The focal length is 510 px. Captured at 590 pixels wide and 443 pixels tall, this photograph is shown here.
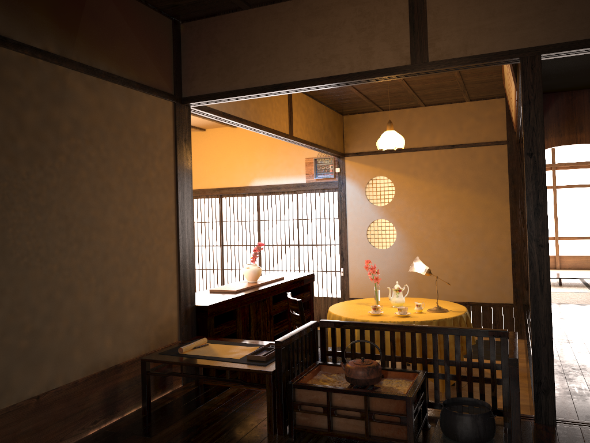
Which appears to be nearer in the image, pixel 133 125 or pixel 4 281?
pixel 4 281

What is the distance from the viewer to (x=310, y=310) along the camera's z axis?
5.65 metres

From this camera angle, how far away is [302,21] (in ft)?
11.0

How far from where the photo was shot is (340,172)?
730cm

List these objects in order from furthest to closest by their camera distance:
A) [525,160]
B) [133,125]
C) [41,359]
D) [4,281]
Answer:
[133,125] → [525,160] → [41,359] → [4,281]

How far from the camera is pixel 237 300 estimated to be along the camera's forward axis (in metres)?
4.13

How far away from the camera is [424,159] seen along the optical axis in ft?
22.5

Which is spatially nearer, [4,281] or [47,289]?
[4,281]

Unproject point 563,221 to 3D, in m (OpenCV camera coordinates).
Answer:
(7.20, 0.39, 13.68)

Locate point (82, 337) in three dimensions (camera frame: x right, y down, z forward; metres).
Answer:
(-1.17, 0.71, 2.80)

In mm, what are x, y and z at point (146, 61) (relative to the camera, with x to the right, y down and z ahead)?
(-983, -961, 3383)

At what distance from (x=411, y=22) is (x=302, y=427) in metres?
2.37

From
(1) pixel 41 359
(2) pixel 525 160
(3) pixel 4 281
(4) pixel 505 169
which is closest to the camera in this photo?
(3) pixel 4 281

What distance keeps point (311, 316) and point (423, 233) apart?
2.11 m

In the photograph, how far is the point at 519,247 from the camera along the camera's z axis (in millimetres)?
6371

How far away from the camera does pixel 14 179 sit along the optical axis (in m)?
2.45

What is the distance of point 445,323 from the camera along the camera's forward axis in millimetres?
4378

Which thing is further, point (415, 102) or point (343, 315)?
point (415, 102)

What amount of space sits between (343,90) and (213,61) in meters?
2.57

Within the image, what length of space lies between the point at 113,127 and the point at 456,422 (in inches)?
97.9

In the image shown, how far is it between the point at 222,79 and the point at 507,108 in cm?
430

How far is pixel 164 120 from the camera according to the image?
3535 mm

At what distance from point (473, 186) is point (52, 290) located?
5.38m
